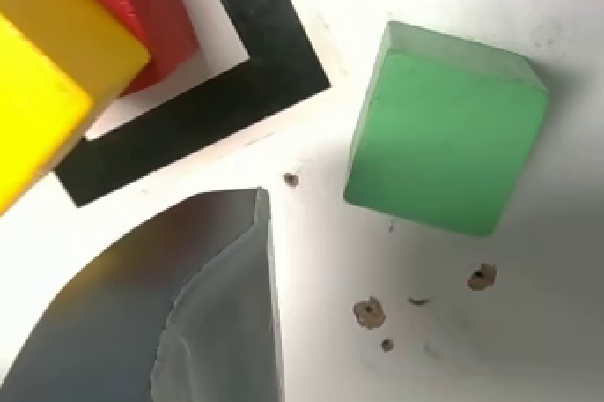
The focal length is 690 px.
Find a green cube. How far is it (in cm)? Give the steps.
Pixel: (453, 110)
Edges: (362, 107), (526, 156)
Size in pixels = sqrt((526 - 362)^2 + (156 - 107)^2) = 171 px
True size ≈ 4.1 cm
Distance = focal length * true size / size in pixels = 690 * 4.1 / 171 = 16.5 cm
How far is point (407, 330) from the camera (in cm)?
24.1
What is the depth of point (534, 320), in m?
0.230
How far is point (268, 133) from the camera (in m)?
0.215
